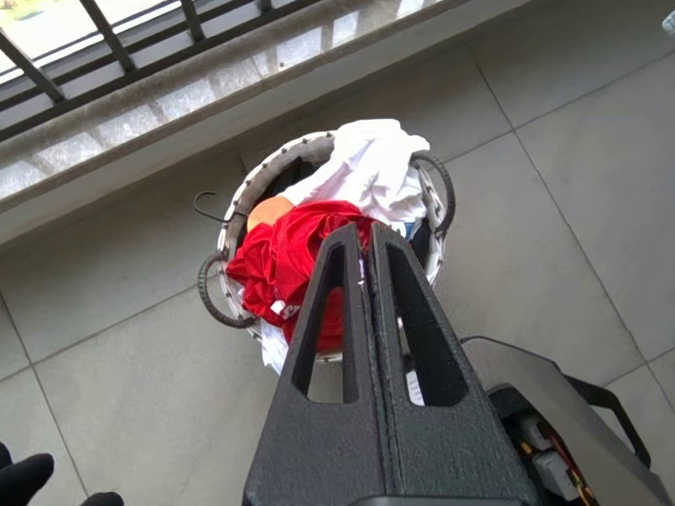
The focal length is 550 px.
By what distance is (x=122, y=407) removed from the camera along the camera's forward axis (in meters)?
1.18

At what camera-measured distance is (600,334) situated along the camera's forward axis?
1267 mm

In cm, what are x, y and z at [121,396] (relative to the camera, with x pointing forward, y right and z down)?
(118.1, -48.1, 31.9)

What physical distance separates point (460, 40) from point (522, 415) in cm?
86.2

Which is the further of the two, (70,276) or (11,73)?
(70,276)

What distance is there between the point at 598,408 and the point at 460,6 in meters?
0.84

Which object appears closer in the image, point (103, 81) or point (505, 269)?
point (103, 81)

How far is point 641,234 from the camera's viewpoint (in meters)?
1.30

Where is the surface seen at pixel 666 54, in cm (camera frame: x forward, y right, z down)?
(136.7, 79.4, -48.0)

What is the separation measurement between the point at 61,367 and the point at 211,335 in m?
0.34

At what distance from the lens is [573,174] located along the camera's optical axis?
4.281ft

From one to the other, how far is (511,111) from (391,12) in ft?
1.39

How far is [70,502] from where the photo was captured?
1134 mm

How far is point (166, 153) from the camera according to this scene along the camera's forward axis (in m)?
1.13

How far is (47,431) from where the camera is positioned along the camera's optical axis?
3.803 feet

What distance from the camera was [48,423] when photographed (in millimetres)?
1163
